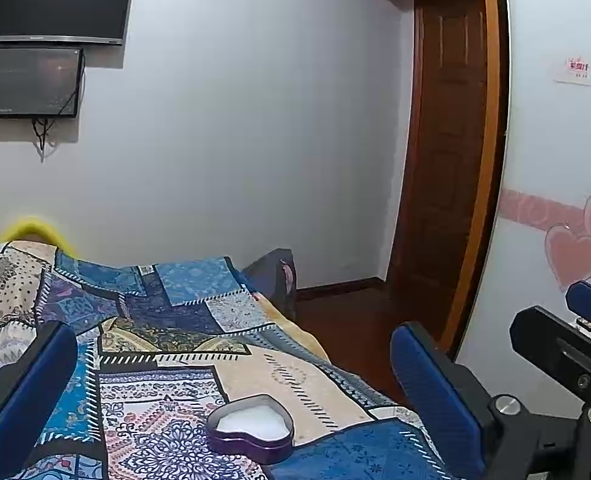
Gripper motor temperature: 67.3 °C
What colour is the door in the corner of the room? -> Dark reddish brown
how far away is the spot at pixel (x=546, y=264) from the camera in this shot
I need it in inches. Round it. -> 42 in
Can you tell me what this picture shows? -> A robot gripper's blue-padded fingers frame a bed with a patchwork-patterned cover and a heart-shaped container on it, in a room with pale walls, wall-mounted screens and a wooden door.
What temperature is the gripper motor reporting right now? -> The gripper motor is reporting 67.3 °C.
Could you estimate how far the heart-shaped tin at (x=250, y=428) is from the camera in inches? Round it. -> 16 in
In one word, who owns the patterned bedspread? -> Unknown
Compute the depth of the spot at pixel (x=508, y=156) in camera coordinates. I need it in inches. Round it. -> 46 in
